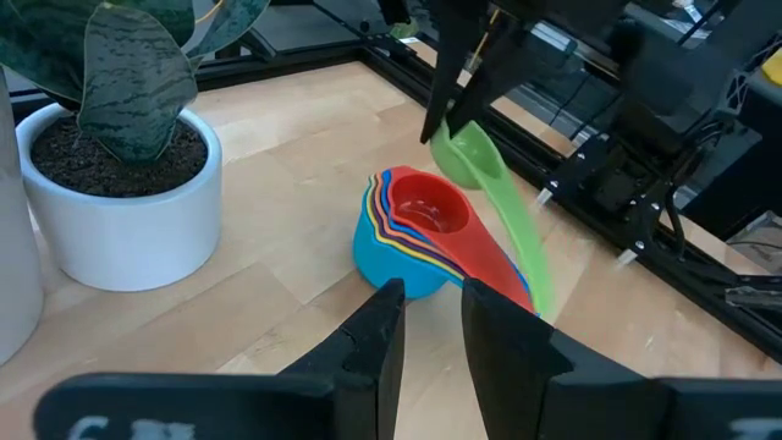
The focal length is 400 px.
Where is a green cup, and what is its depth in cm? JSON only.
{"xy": [485, 183], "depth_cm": 22.0}
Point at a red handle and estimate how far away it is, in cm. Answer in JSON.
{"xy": [496, 265], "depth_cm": 25.6}
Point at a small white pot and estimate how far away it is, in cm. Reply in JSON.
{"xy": [116, 209], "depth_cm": 18.8}
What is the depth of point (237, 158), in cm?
34.4
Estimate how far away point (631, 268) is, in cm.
42.0
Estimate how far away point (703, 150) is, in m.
0.367
